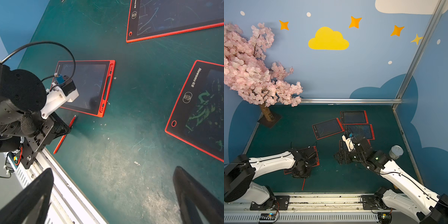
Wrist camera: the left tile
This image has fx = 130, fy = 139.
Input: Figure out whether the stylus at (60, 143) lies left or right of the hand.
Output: left
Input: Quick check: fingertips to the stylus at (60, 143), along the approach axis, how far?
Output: approx. 0.209 m
